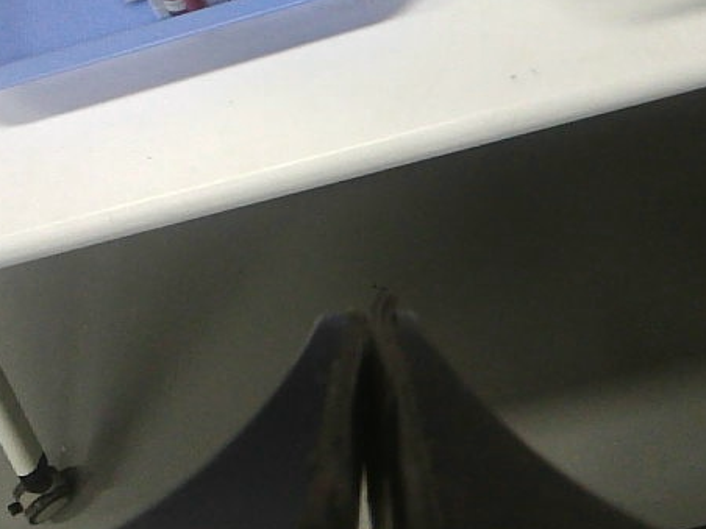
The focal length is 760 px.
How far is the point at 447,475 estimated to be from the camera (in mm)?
77

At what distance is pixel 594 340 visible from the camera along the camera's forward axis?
3.691ft

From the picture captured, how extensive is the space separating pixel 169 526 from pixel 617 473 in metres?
1.093

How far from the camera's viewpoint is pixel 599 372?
1.111 m

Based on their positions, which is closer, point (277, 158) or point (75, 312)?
point (277, 158)

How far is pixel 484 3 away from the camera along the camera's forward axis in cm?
39.1

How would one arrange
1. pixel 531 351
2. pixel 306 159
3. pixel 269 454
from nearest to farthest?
pixel 269 454 → pixel 306 159 → pixel 531 351

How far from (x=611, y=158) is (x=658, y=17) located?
854 millimetres

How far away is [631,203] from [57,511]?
3.132ft

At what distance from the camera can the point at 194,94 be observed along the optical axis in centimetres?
38.7

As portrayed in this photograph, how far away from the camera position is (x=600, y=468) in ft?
3.513

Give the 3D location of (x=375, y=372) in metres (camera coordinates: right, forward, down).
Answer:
(0.003, 0.111, 0.015)

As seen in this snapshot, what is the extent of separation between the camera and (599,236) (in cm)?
116.6

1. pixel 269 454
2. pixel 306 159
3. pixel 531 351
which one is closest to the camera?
pixel 269 454

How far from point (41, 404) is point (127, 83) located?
0.925 metres

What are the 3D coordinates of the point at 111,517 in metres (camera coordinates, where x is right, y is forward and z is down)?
(-0.338, 1.131, 0.352)

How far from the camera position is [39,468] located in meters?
1.047

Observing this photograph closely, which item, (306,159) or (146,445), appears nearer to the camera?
(306,159)

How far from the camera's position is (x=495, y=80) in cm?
37.6

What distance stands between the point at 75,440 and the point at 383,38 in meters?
0.964

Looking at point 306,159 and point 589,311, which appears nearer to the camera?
point 306,159

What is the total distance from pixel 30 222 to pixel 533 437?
2.846 ft

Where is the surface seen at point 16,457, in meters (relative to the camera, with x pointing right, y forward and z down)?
(-0.420, 1.001, 0.239)
